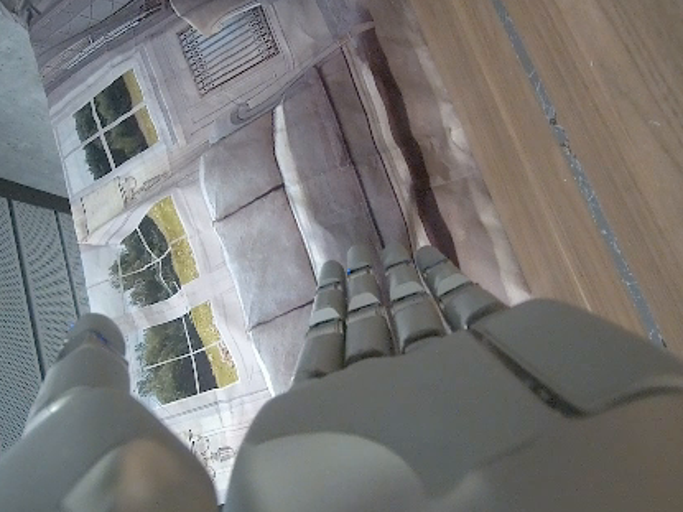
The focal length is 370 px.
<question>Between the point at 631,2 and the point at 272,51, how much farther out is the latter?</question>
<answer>52.6 centimeters</answer>
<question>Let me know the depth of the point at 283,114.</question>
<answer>65.2 centimeters</answer>
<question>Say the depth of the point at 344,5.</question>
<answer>71.3 centimeters</answer>
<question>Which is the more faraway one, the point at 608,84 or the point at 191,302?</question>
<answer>The point at 191,302</answer>
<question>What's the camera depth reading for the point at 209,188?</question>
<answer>65.0 centimeters</answer>
